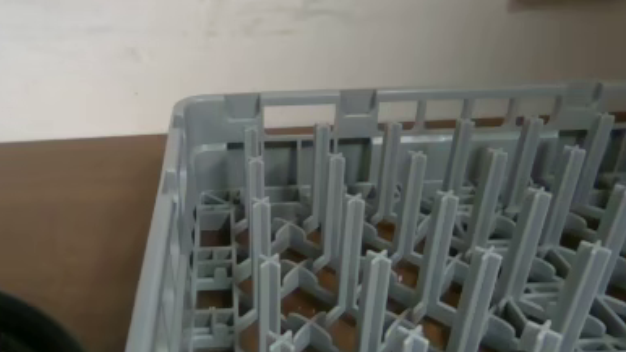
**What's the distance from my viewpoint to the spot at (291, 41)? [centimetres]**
59.9

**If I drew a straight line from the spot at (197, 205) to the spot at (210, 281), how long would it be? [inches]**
3.7

